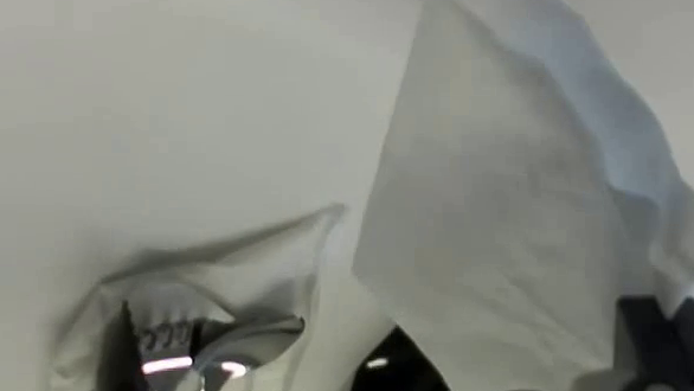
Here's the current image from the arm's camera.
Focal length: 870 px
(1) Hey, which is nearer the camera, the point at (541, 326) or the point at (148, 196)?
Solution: the point at (541, 326)
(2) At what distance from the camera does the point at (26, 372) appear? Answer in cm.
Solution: 35.0 cm
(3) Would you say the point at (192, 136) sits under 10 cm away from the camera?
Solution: no
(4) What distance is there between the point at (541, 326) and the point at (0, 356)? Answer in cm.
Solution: 23.9 cm
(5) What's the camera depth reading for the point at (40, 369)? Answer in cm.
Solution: 35.0 cm
